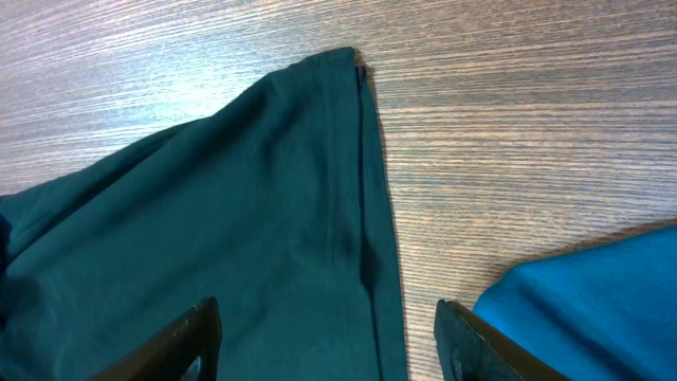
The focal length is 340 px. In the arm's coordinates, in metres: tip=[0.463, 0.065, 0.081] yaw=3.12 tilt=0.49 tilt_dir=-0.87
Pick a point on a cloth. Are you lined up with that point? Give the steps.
Cloth: at (231, 212)
Where the gripper would land: (393, 246)
Error right in the picture ≈ -0.103 m
Error up in the picture ≈ 0.012 m
Picture right, in the arm's axes = (cos(yaw), sin(yaw)) = (cos(3.12), sin(3.12)) = (-1.000, 0.022)
Picture up, in the arm's axes = (-sin(yaw), cos(yaw)) = (-0.022, -1.000)
Move = error right · picture right + error up · picture up = -0.103 · (-1.000, 0.022) + 0.012 · (-0.022, -1.000) = (0.103, -0.014) m
Target = tip + move = (0.463, 0.065) + (0.103, -0.014) = (0.566, 0.051) m
Distance to move = √(0.103² + (-0.014)²) = 0.104 m
Lined up (within 0.02 m)? 0.104 ≥ 0.02, so no
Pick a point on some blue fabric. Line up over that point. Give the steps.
Blue fabric: at (582, 305)
Where the gripper would land: (393, 246)
Error right in the picture ≈ 0.082 m
Error up in the picture ≈ -0.017 m
Picture right, in the arm's axes = (cos(yaw), sin(yaw)) = (cos(3.12), sin(3.12)) = (-1.000, 0.022)
Picture up, in the arm's axes = (-sin(yaw), cos(yaw)) = (-0.022, -1.000)
Move = error right · picture right + error up · picture up = 0.082 · (-1.000, 0.022) + (-0.017) · (-0.022, -1.000) = (-0.082, 0.019) m
Target = tip + move = (0.463, 0.065) + (-0.082, 0.019) = (0.381, 0.084) m
Distance to move = √((-0.082)² + 0.019²) = 0.084 m
Lined up before moving (within 0.02 m)? 0.084 ≥ 0.02, so no
